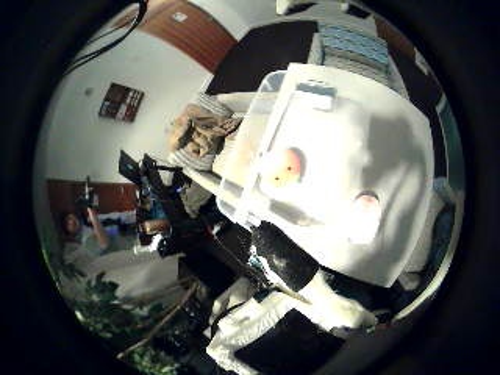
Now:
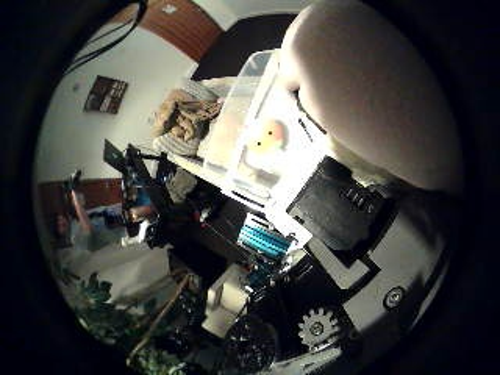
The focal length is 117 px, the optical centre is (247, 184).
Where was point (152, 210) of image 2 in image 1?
[165, 223]
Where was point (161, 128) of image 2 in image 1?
[177, 143]
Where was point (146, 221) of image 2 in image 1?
[158, 234]
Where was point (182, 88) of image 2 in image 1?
[196, 103]
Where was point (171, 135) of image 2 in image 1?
[186, 150]
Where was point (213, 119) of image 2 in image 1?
[228, 135]
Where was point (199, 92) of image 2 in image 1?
[214, 107]
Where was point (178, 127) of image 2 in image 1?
[194, 143]
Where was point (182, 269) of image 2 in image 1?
[190, 278]
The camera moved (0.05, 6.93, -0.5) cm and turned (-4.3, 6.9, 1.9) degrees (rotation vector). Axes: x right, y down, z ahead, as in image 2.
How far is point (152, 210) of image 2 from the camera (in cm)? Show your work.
Same point in image 1: (165, 223)
Lens distortion: too large to triangulate
Depth by eye: about 59.3 cm
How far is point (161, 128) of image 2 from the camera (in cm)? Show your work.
Same point in image 1: (177, 143)
Lens distortion: too large to triangulate
Depth by eye: about 65.6 cm
